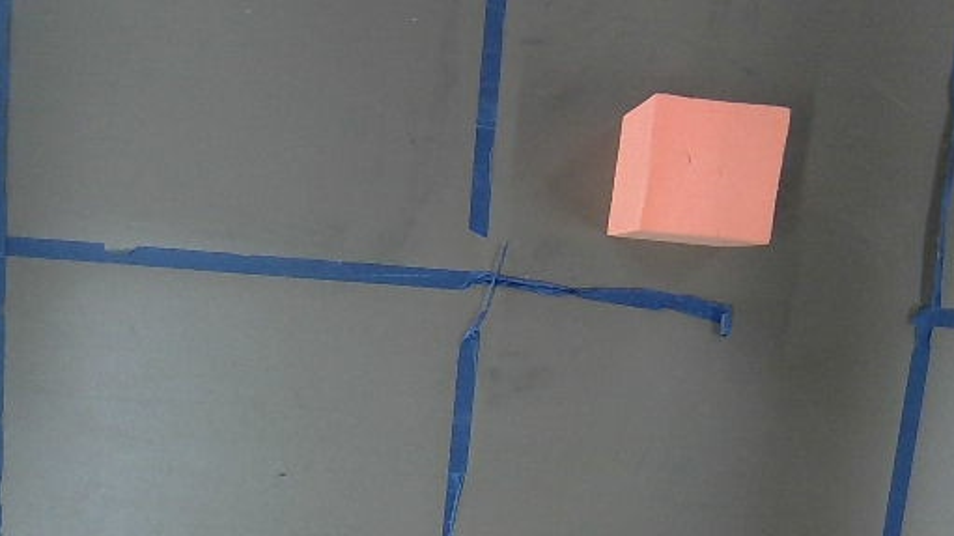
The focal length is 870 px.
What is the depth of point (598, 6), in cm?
42.7
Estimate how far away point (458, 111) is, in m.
0.43
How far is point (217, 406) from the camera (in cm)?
45.4
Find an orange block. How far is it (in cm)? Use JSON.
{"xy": [701, 161], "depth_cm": 38.0}
